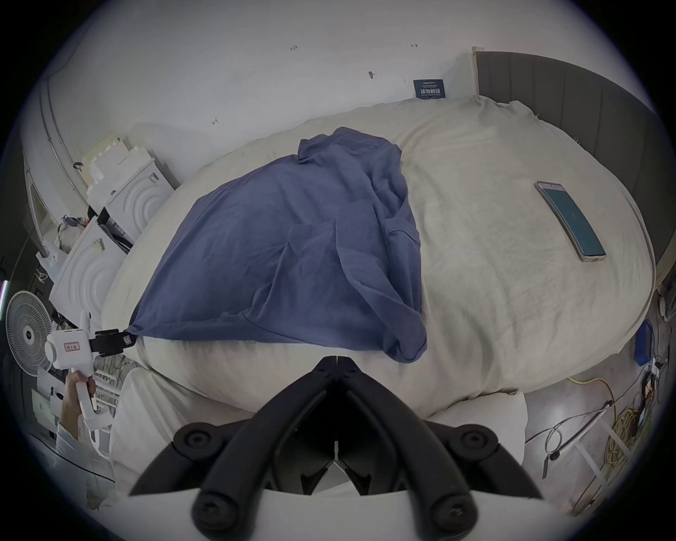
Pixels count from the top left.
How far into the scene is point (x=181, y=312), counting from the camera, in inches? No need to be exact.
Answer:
Looks like 11 in.
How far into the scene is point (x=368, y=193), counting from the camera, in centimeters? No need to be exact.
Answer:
28 cm from the camera.
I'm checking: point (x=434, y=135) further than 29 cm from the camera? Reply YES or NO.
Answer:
YES
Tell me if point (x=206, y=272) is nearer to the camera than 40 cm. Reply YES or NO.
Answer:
YES
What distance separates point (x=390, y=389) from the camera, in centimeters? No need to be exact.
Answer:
It's roughly 15 cm from the lens.
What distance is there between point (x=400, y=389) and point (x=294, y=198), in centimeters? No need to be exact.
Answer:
About 34 cm apart.
